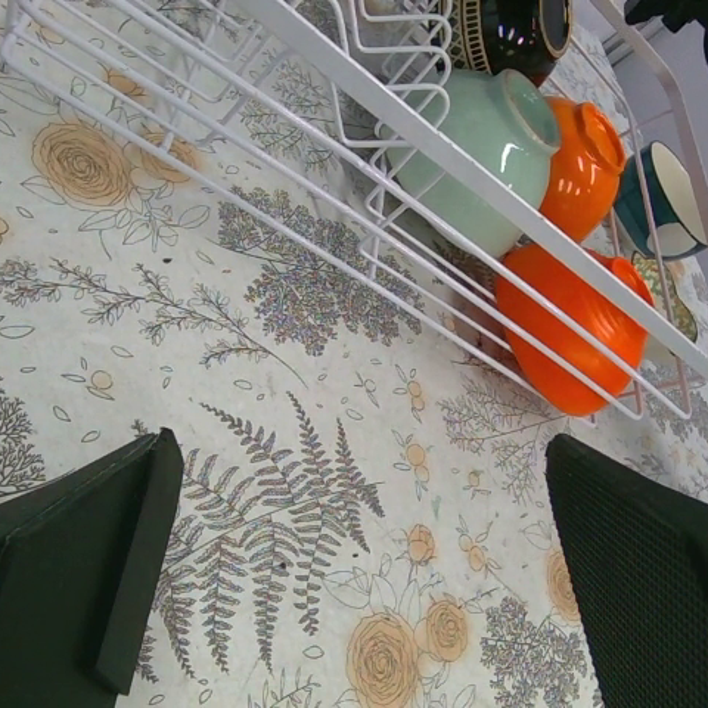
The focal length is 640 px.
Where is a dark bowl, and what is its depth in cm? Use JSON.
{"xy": [514, 33], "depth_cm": 36.4}
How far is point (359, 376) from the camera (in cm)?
31.4
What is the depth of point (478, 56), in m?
0.37
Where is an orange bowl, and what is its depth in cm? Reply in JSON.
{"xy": [536, 266], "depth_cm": 37.3}
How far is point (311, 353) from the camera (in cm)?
30.0
